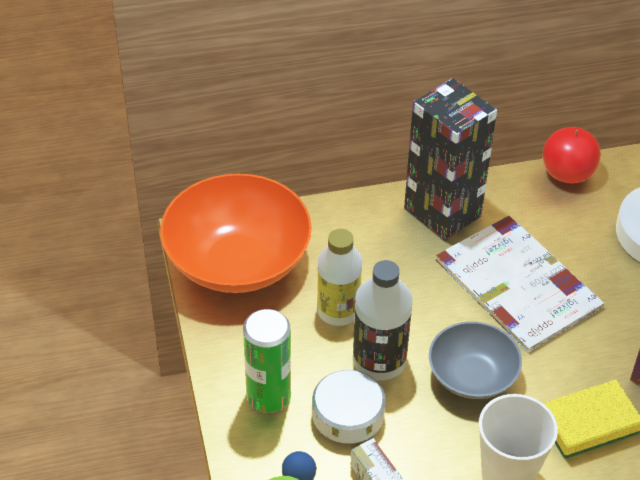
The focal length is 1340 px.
The Euclidean distance from the ball located at [299, 466] to the bottle located at [382, 323] measures 0.19 meters.
The box located at [449, 158] has a depth from the camera of 1.65 meters.
From the camera's viewpoint, the farther of the surface at [260, 49] and the bottle located at [382, 323] is the surface at [260, 49].
The distance between the lens and the ball located at [299, 466] is 1.48 meters.
distance from the surface at [475, 23] to the bowl located at [475, 359] is roughly 0.63 meters
